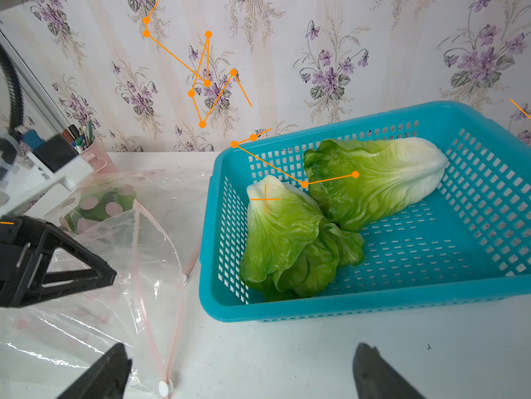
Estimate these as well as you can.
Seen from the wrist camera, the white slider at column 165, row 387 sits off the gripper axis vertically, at 21.2 cm down.
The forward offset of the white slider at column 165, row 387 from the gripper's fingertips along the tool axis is 11.4 cm.
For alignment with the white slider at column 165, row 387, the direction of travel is left.
